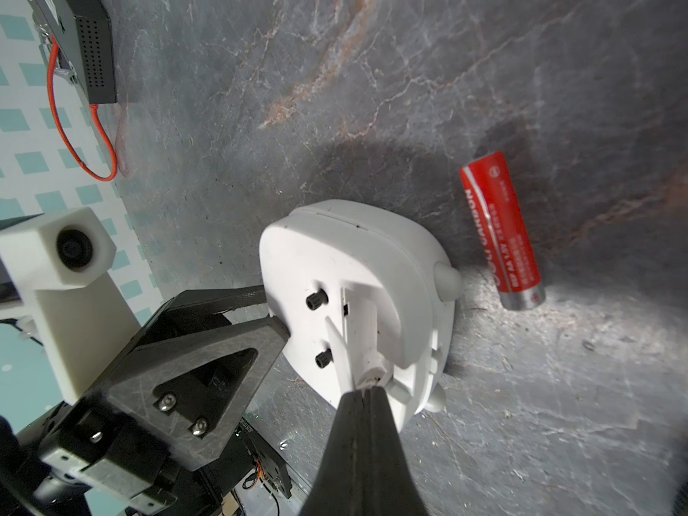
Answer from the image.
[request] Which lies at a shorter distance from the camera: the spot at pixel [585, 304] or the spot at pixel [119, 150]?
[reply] The spot at pixel [585, 304].
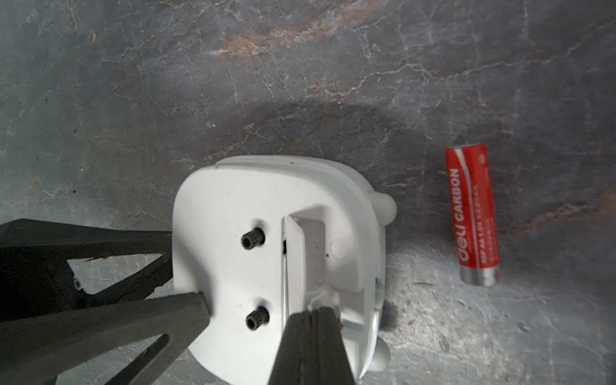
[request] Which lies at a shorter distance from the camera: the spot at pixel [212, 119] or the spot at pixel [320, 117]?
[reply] The spot at pixel [320, 117].
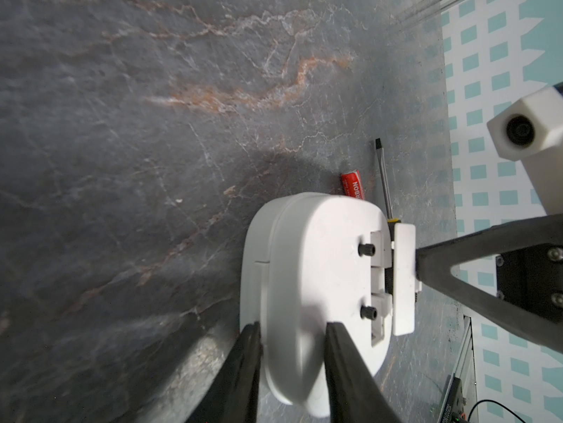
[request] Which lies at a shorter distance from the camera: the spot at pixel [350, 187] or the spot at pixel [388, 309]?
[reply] The spot at pixel [388, 309].
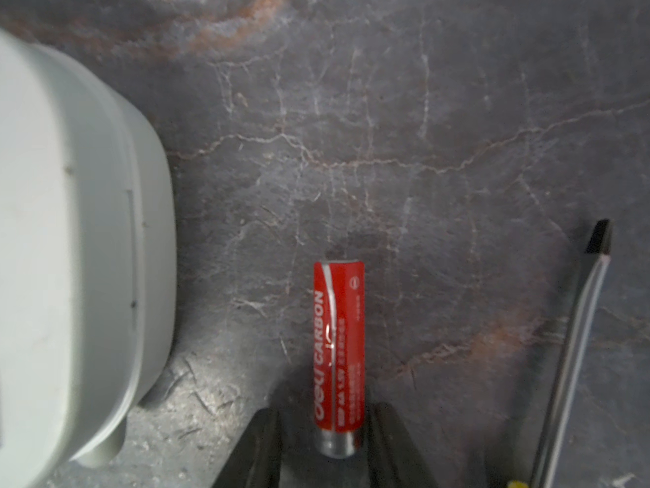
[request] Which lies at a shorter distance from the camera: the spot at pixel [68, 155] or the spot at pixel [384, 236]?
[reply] The spot at pixel [68, 155].
